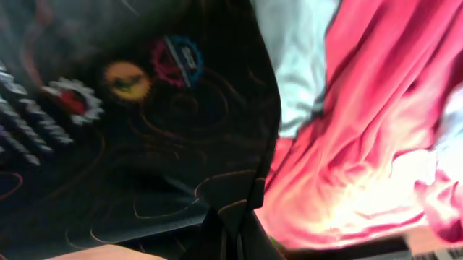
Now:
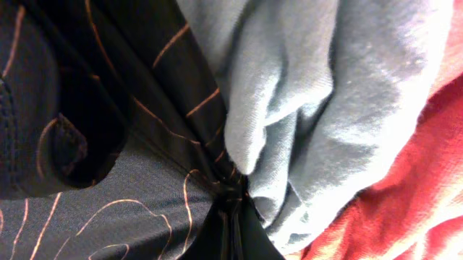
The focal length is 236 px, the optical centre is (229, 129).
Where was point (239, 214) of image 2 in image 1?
on the gripper
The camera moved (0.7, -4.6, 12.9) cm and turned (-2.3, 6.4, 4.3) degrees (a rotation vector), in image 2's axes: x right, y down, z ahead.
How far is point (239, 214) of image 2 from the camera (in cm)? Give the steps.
Match in image 1: it moves with the camera, so can't triangulate
Depth ≈ 7.5 cm
